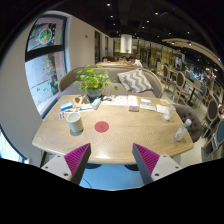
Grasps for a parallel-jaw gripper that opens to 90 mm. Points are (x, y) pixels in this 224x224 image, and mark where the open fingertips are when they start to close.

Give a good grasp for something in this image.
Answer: [[68, 125], [82, 121]]

